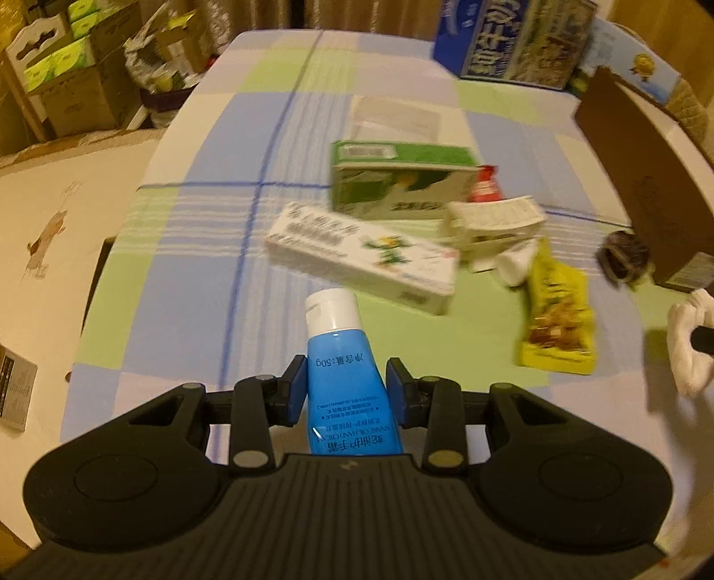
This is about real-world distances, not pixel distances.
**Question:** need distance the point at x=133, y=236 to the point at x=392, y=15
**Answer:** around 57.7 inches

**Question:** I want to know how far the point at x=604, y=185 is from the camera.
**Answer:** around 13.4 inches

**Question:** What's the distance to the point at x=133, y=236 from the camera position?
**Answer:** around 9.3 inches

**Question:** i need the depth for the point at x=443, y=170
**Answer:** around 9.1 inches

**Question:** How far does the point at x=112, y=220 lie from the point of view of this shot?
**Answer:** around 22.8 inches

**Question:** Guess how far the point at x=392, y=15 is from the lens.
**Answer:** around 43.1 inches

